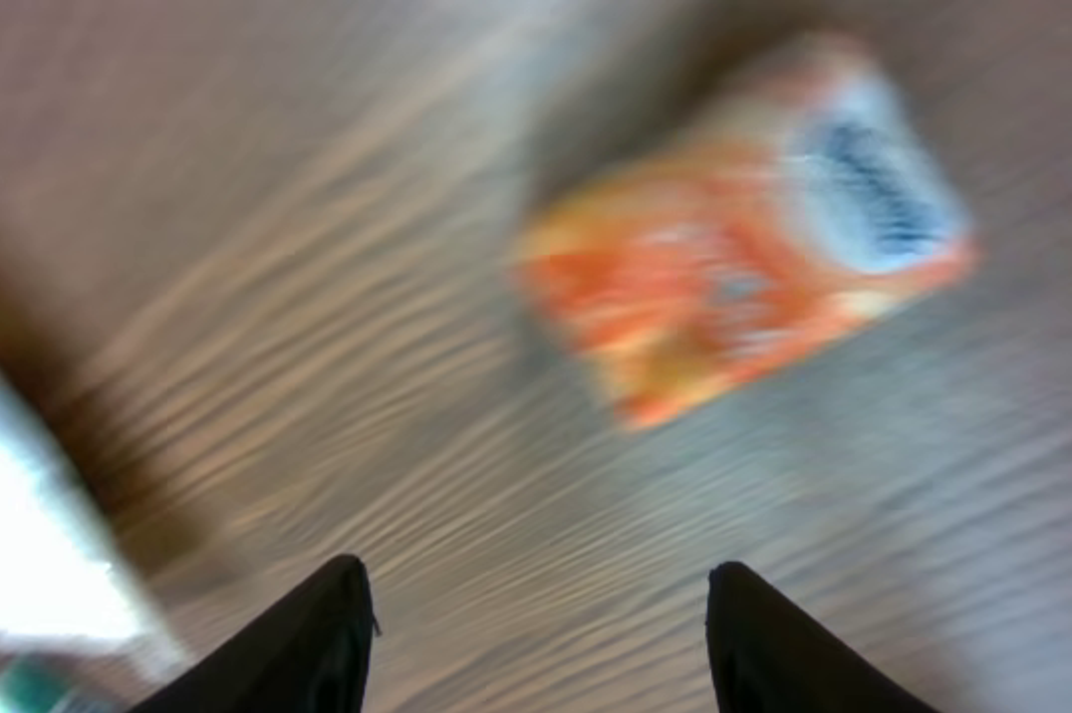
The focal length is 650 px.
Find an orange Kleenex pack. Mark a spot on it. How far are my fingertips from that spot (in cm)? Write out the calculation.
Where the fingertips would meet: pixel (542, 593), depth ≈ 9.5 cm
Orange Kleenex pack: pixel (746, 245), depth ≈ 13.1 cm
Forward = object depth - fingertip depth = 13.1 - 9.5 = 3.6 cm
Right of the fingertips ≈ 4.1 cm
Down from the fingertips ≈ -5.7 cm
Total distance = sqrt(forward^2 + right^2 + down^2) = sqrt(3.6^2 + 4.1^2 + (-5.7)^2) = 7.9 cm
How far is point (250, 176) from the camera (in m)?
0.17
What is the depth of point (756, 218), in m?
0.13
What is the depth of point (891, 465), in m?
0.17
